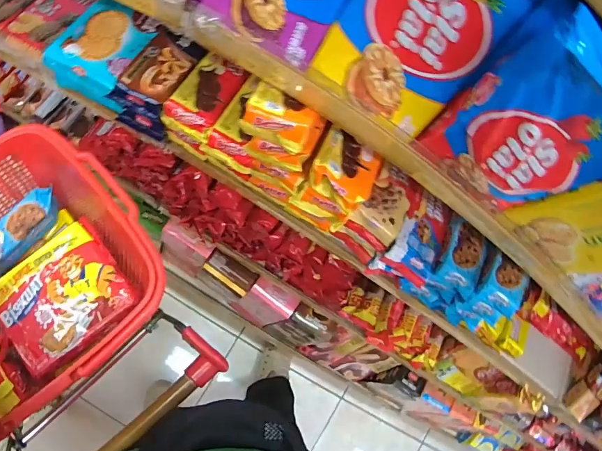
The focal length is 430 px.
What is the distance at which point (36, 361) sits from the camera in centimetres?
39.8

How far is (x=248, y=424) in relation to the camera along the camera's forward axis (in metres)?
0.416

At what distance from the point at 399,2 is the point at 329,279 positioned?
0.523 meters

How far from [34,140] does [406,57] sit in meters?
0.415

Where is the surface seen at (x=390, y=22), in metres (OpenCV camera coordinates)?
(0.078, -0.153, 0.303)

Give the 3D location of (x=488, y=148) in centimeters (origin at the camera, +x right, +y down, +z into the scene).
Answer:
(14.8, -5.7, 30.4)

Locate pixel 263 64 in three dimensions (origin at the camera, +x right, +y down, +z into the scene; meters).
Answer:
(-0.029, -0.147, 0.373)

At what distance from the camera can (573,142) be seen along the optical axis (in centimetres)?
25.7

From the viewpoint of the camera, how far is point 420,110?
13.92 inches

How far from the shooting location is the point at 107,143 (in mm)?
620

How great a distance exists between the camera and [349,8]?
0.985ft

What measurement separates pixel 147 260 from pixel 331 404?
38.72 inches

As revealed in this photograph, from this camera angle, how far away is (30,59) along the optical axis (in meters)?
0.488

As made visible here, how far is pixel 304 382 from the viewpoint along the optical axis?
1177 mm

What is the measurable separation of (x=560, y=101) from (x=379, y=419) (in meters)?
1.199

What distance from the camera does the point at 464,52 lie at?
0.296 metres
